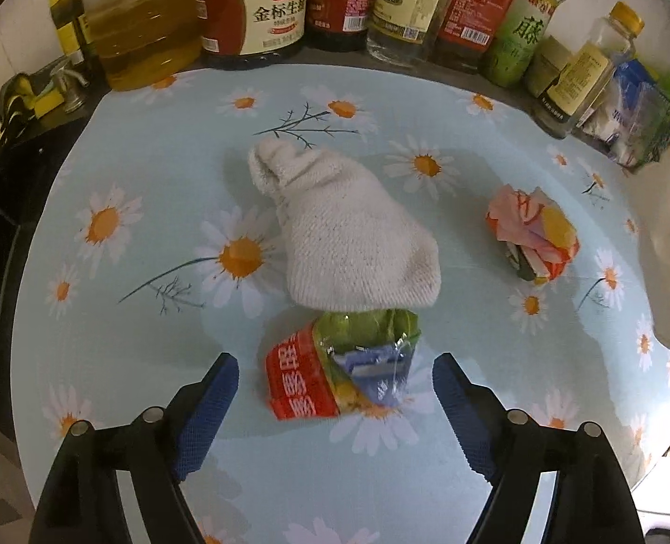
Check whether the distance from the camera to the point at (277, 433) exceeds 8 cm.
yes

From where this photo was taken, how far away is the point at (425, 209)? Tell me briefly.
Depth: 17.0 cm.

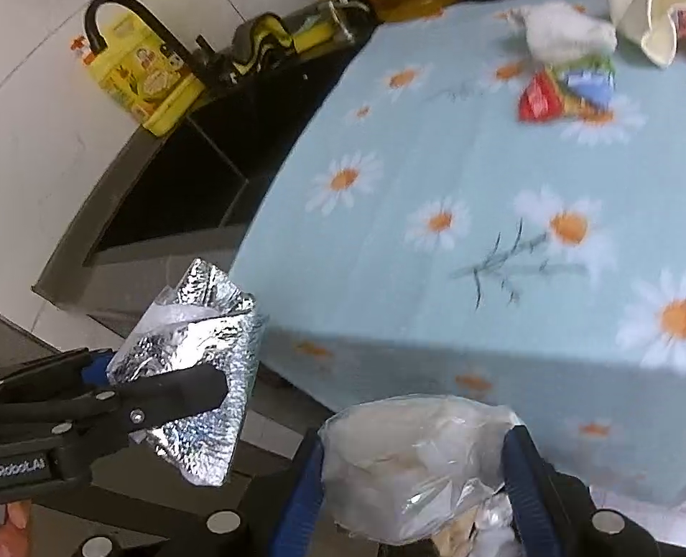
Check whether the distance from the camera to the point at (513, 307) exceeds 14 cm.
yes

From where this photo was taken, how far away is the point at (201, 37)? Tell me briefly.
Depth: 66.2 cm.

